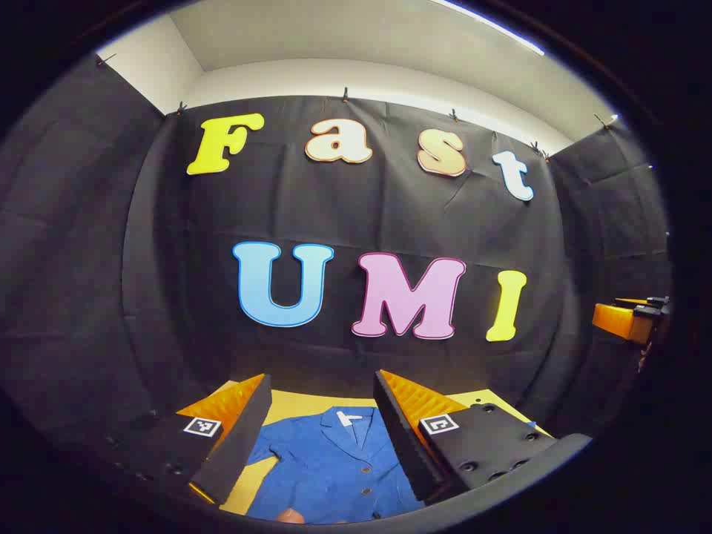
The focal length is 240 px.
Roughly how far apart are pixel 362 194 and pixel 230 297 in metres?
0.586

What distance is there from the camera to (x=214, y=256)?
70.4cm

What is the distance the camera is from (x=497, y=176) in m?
0.731

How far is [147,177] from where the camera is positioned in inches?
23.84

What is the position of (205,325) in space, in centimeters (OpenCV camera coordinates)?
(-53.8, 24.3, 70.5)

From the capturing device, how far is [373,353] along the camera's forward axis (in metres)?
0.764

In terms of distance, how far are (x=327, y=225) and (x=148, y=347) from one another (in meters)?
0.828

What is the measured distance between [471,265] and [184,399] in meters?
1.231

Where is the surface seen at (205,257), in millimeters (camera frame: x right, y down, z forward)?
(-515, -41, 700)

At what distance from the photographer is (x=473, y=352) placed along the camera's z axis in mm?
736

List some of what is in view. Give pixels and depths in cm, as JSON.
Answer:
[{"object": "yellow-tan table", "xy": [297, 404], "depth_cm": 65.7}]

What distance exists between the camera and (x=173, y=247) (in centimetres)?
68.1

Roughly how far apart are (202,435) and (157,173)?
1.068 m

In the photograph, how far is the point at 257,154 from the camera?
2.317 feet

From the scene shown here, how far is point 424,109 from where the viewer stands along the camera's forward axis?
29.77 inches
